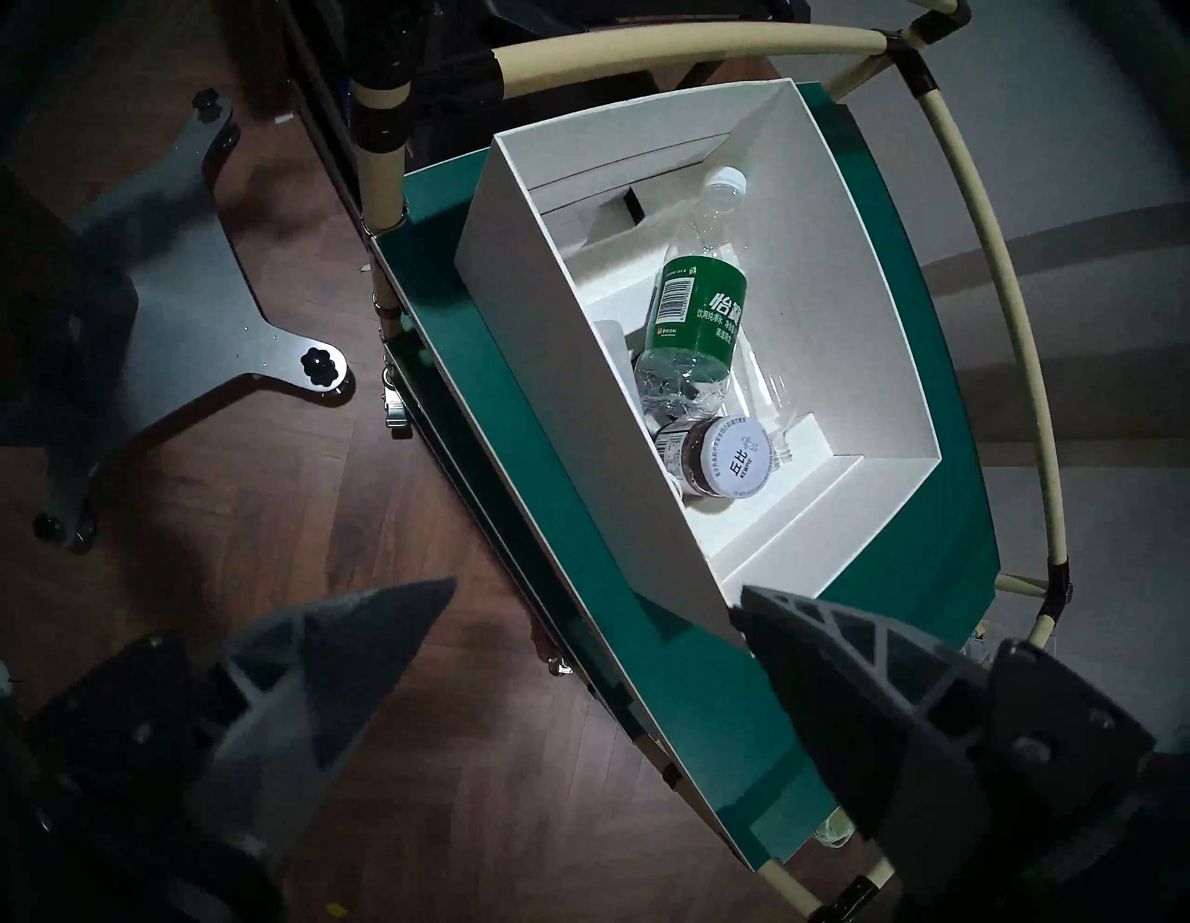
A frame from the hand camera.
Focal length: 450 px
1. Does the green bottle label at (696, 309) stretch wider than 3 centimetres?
Yes.
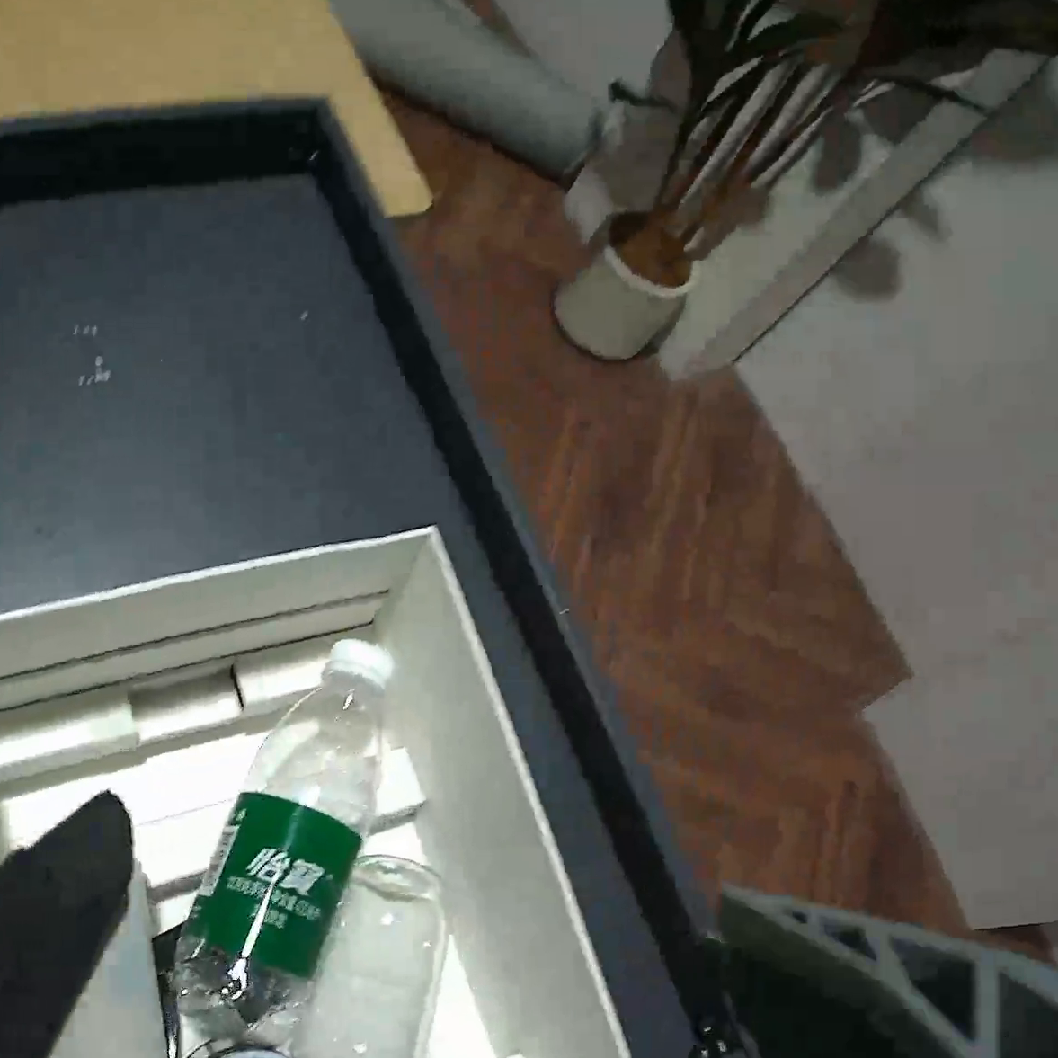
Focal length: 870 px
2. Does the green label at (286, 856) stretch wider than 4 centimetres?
Yes.
